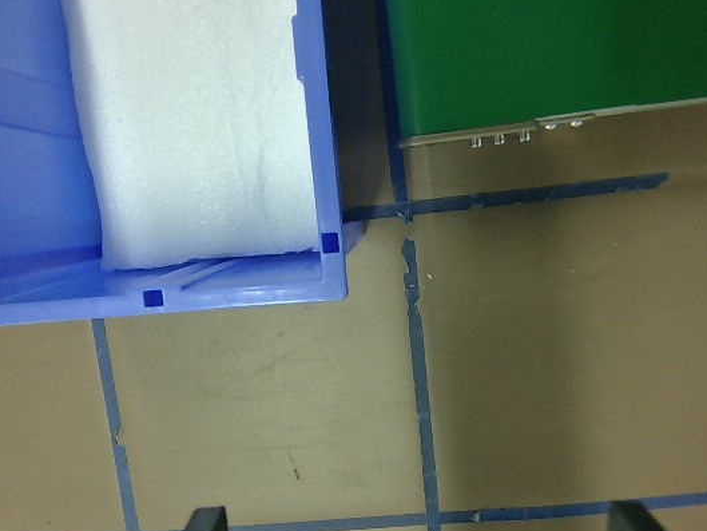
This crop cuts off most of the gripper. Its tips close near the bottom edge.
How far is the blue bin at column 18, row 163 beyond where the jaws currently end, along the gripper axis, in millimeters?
approximately 210 mm
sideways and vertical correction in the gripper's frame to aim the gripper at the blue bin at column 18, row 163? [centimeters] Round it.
left by 21 cm, up by 11 cm
